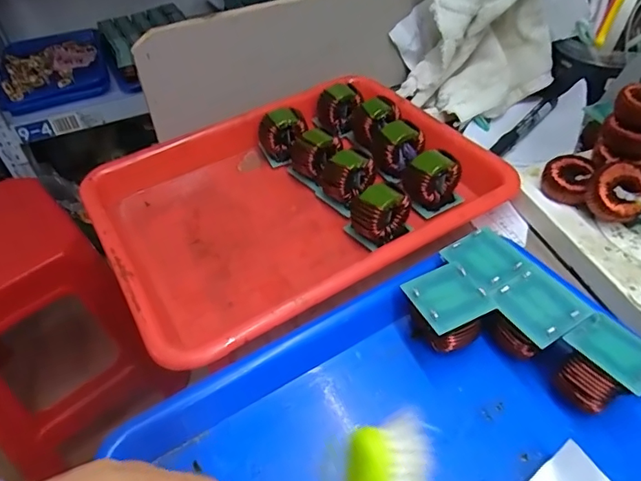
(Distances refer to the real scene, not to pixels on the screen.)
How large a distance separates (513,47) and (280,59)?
0.266m

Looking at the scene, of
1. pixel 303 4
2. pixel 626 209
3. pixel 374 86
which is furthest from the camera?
pixel 374 86

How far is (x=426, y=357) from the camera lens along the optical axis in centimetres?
34.9

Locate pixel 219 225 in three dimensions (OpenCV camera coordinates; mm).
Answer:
(-96, -14, 447)

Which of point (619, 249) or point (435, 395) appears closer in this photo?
point (435, 395)

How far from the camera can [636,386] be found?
280 millimetres

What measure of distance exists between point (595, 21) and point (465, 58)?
0.497 feet

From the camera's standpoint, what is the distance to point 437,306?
0.321m

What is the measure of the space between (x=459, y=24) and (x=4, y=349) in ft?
4.320

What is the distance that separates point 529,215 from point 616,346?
0.517ft

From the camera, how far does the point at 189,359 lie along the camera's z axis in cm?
31.4

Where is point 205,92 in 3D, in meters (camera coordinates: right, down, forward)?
(-0.136, -0.174, 0.555)

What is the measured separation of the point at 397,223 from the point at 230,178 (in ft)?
0.609

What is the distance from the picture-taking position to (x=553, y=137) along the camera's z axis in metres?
0.529

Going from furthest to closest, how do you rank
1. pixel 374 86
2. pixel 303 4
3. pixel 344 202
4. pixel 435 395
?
pixel 374 86 > pixel 303 4 > pixel 344 202 > pixel 435 395

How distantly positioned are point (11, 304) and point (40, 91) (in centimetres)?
61.8

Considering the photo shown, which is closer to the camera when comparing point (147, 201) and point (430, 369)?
point (430, 369)

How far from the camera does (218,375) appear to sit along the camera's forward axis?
12.18 inches

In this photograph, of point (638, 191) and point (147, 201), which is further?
point (147, 201)

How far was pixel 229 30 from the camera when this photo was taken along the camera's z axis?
49.5 cm

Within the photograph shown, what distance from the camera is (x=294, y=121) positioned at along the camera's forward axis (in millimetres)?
485

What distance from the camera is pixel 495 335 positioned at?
35.2 centimetres

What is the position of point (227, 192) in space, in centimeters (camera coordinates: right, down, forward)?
(-9.5, -4.9, 48.3)
